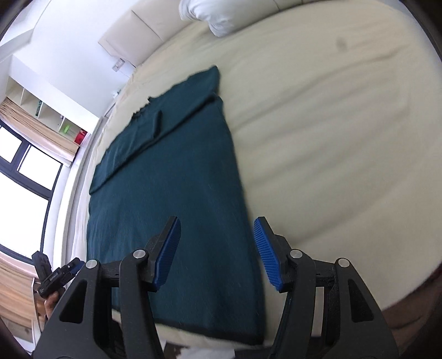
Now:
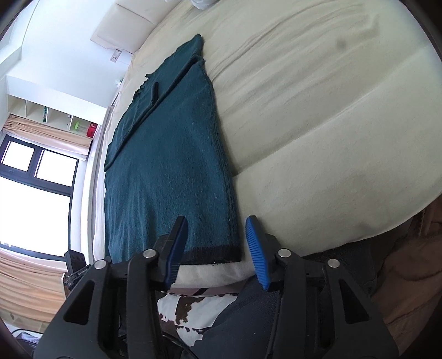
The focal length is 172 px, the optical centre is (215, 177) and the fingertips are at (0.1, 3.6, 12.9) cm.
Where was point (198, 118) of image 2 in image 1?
[215, 179]
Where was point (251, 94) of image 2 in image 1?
[282, 166]
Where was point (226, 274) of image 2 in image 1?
[240, 344]
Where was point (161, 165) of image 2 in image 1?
[161, 218]
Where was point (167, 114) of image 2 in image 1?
[174, 158]
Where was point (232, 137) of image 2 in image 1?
[256, 213]
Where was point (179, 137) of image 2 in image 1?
[189, 194]
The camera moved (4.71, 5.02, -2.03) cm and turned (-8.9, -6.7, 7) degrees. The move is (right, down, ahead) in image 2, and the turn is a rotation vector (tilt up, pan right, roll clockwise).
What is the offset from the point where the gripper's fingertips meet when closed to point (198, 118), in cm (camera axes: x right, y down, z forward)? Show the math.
In image 1: (215, 179)
Lens distortion: small
Corrected for the turn = (215, 179) rotated by (8.9, 6.7, -7) degrees = (234, 151)
Disparity in x = 234 - 198 = 36 px
Pixels from centre = 234 - 215 = 19 px
Depth = (focal length · move right - pixels from centre · move ahead) / disparity = (172 · 4.71 - 19 · (-2.03)) / 36 = (810.12 - (-38.57)) / 36 = 848.69 / 36 = 23.6 cm
Right of the camera ≈ -2.4 cm
Down from the camera ≈ -8.5 cm
Offset = (right, down, depth) - fingertips = (-2.4, -8.5, 23.6) - (0.1, 3.6, 12.9) = (-2.5, -12.1, 10.7) cm
Would the fingertips close on that exact spot? no
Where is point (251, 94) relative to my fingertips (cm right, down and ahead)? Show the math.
In image 1: (282, 166)
Lens distortion: large, but it has little effect on this depth
Corrected for the turn = (282, 166) rotated by (8.9, 6.7, -7) degrees = (305, 127)
Disparity in x = 305 - 251 = 54 px
Pixels from centre = 305 - 215 = 90 px
Depth = (focal length · move right - pixels from centre · move ahead) / disparity = (172 · 4.71 - 90 · (-2.03)) / 54 = (810.12 - (-182.7)) / 54 = 992.82 / 54 = 18.4 cm
Right of the camera ≈ 4.3 cm
Down from the camera ≈ -9.8 cm
Offset = (right, down, depth) - fingertips = (4.3, -9.8, 18.4) - (0.1, 3.6, 12.9) = (4.2, -13.4, 5.5) cm
Would the fingertips close on that exact spot? no
